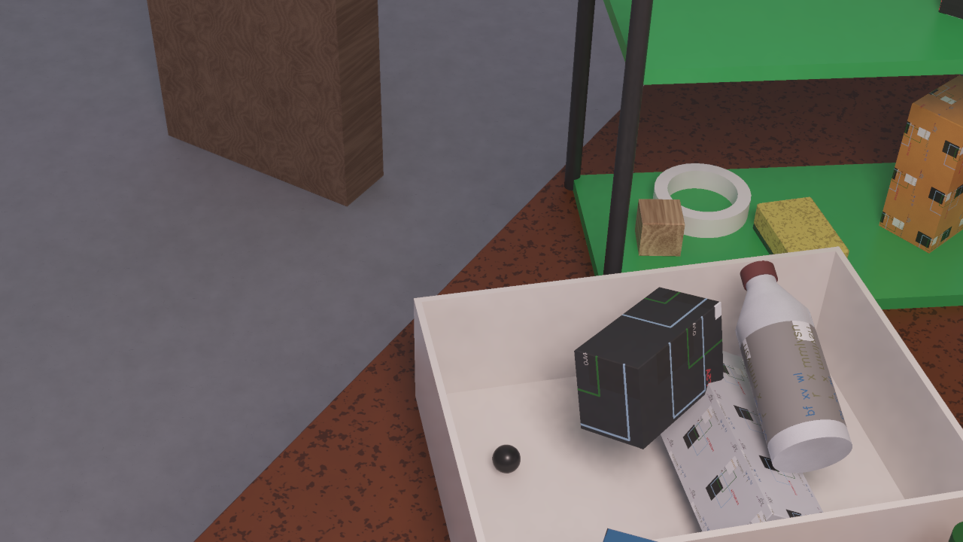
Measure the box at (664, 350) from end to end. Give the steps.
True size: about 15.4 cm
Edges: (581, 424), (719, 302)
Size in the image = sqrt((719 - 581)^2 + (424 - 302)^2) = 184 px
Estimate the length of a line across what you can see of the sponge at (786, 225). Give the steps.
True size: about 8.2 cm
Edges: (753, 224), (832, 227)
Size in the image = sqrt((832 - 753)^2 + (227 - 224)^2) = 79 px
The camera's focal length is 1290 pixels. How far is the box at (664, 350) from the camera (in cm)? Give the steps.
Depth = focal length * true size / size in the image = 1290 * 15.4 / 184 = 108.0 cm
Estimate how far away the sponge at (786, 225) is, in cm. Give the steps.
Depth = focal length * true size / size in the image = 1290 * 8.2 / 79 = 133.9 cm
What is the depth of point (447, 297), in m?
1.13
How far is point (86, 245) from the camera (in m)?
2.79
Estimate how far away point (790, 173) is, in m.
1.47
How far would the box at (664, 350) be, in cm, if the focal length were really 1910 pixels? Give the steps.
Depth = focal length * true size / size in the image = 1910 * 15.4 / 184 = 159.9 cm
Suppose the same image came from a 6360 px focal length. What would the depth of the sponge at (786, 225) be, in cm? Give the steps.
Depth = focal length * true size / size in the image = 6360 * 8.2 / 79 = 660.2 cm
